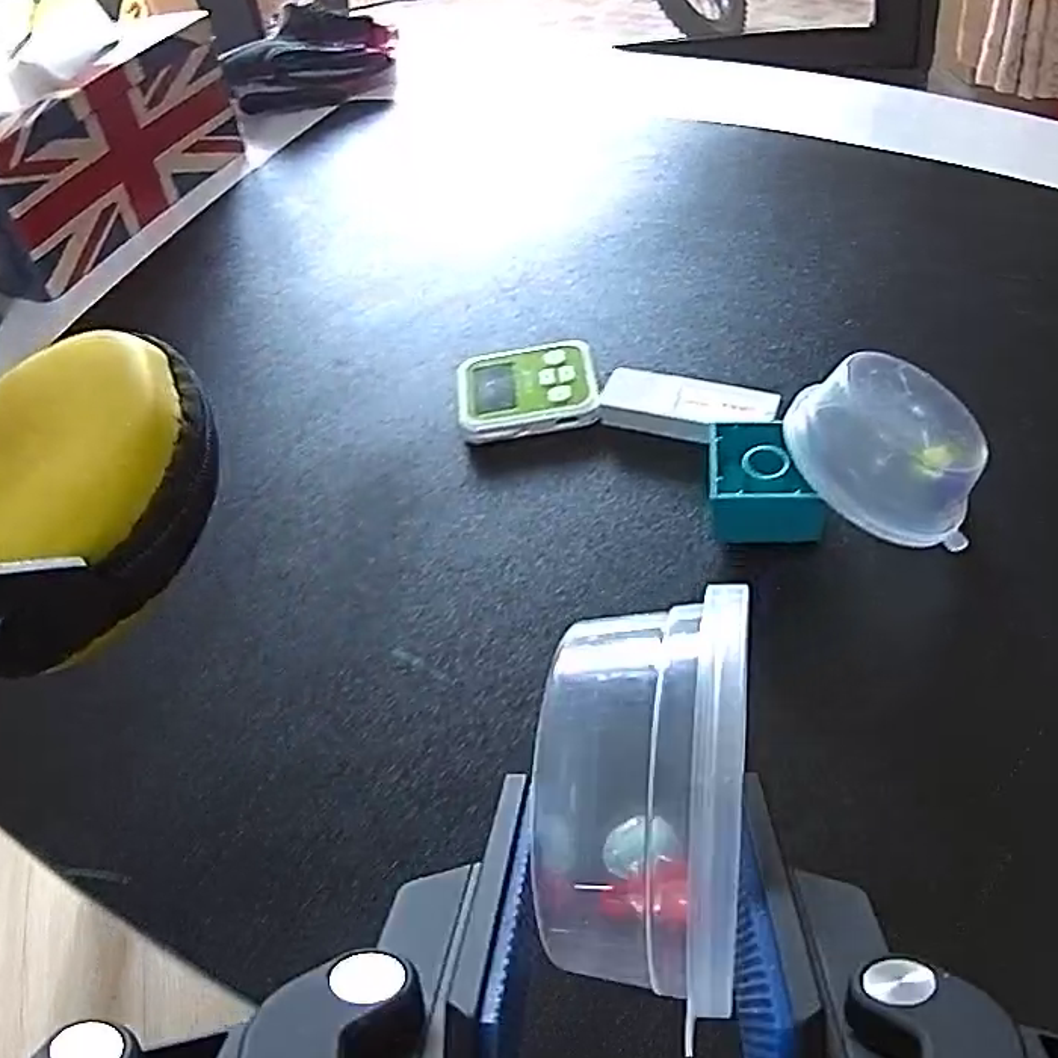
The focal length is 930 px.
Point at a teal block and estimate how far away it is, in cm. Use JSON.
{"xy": [762, 502], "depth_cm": 25.1}
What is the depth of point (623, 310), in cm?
34.6
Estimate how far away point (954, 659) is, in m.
0.239
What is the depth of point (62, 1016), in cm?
60.6
